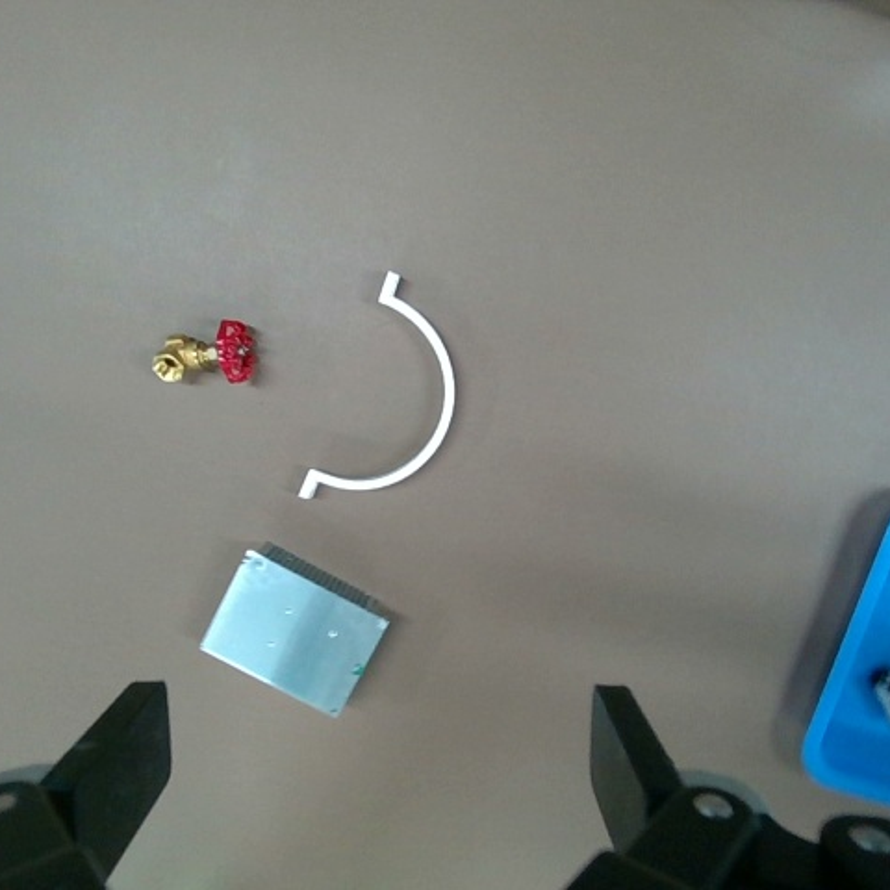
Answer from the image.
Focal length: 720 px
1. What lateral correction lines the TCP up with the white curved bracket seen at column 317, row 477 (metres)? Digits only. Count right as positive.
-0.08
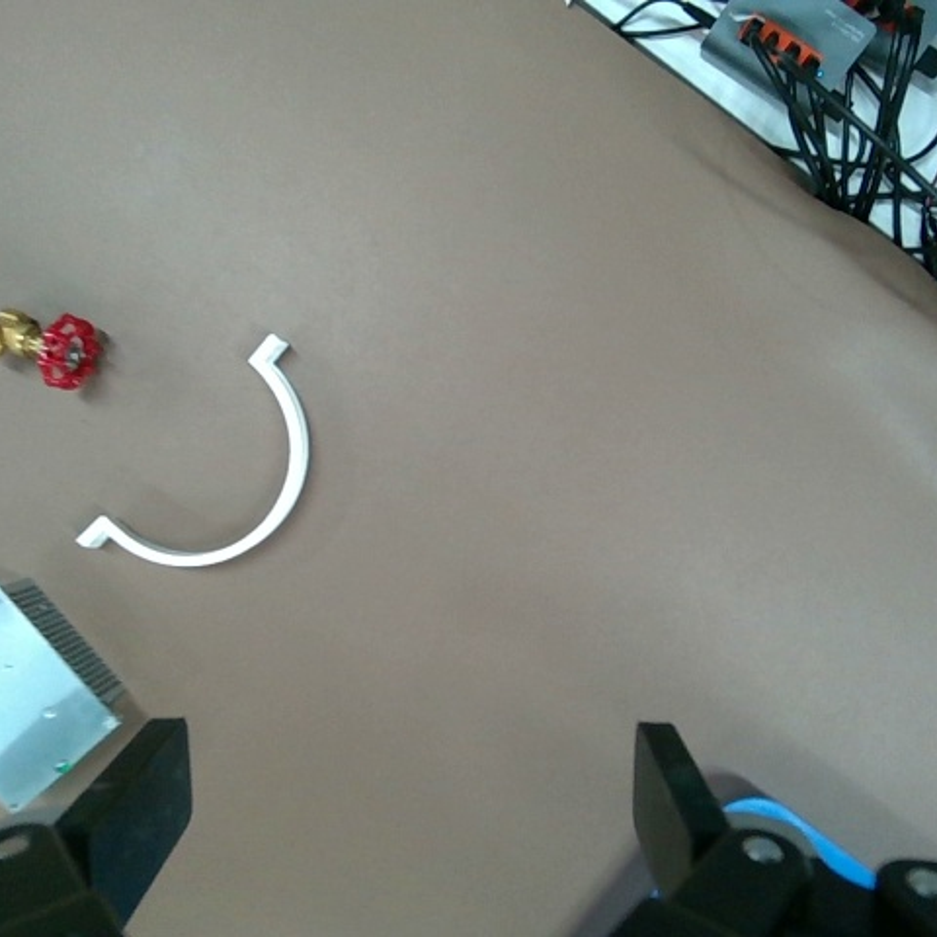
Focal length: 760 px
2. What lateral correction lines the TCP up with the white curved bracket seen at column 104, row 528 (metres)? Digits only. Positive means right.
-0.23
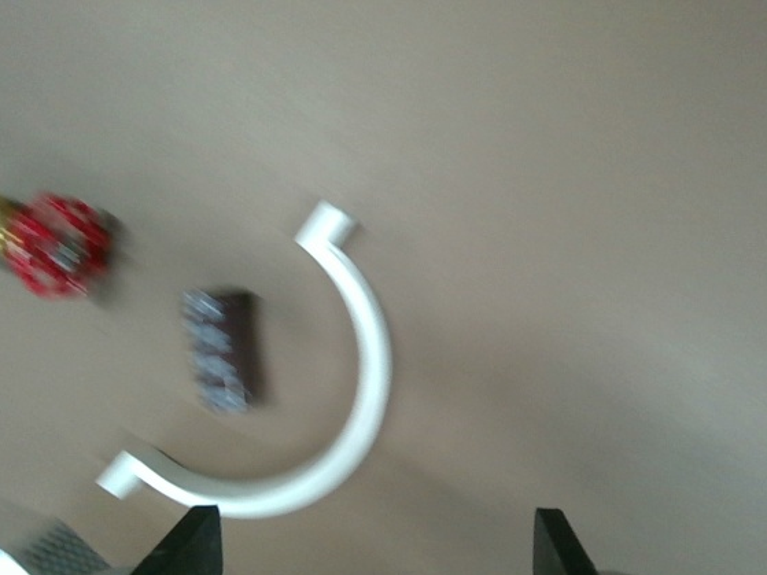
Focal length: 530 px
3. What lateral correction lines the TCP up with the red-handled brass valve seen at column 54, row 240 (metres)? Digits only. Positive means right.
-0.16
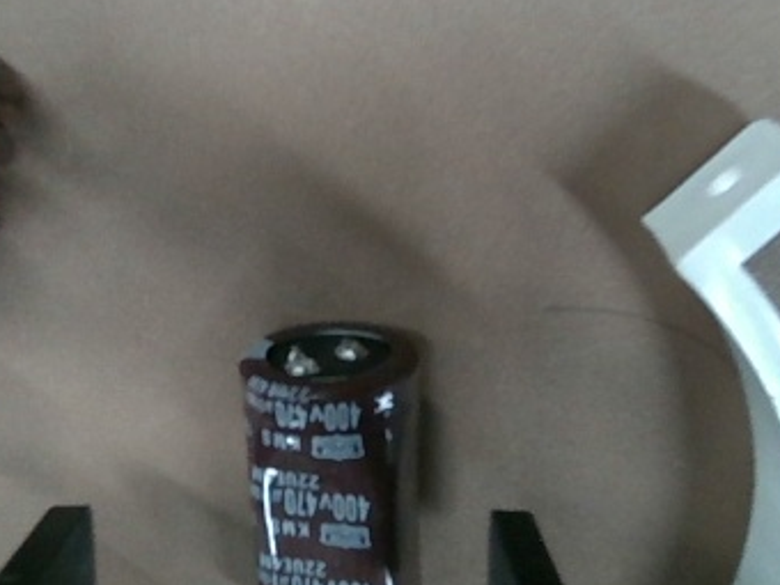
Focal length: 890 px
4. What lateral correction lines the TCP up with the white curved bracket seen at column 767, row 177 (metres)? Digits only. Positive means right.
0.07
